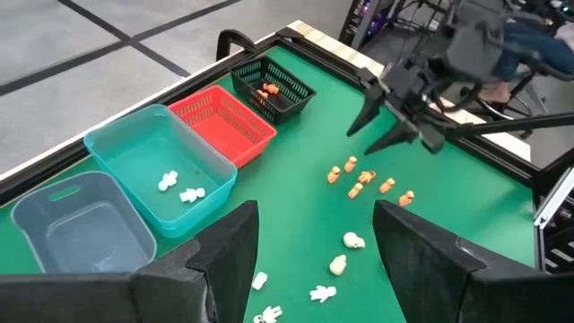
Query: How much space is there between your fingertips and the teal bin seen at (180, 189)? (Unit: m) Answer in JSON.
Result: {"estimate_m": 0.378}
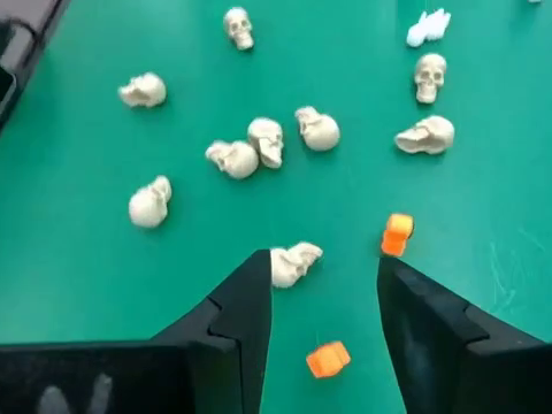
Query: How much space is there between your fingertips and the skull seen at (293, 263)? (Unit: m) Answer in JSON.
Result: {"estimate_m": 0.090}
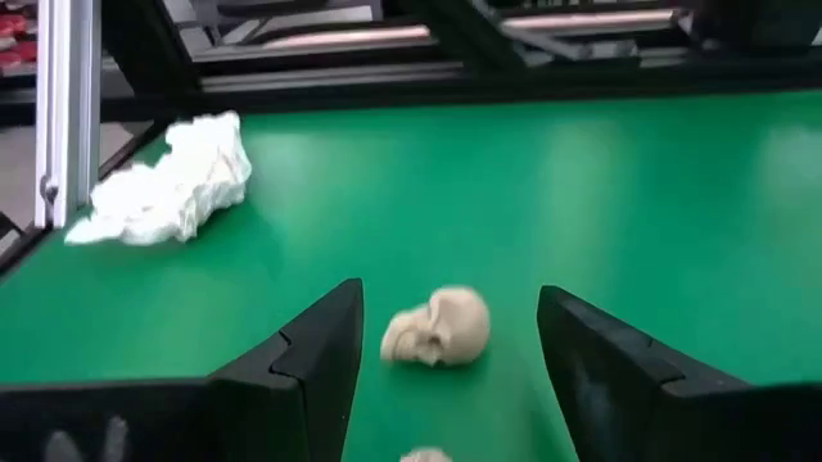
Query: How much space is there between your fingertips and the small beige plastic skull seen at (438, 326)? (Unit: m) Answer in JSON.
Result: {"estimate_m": 0.017}
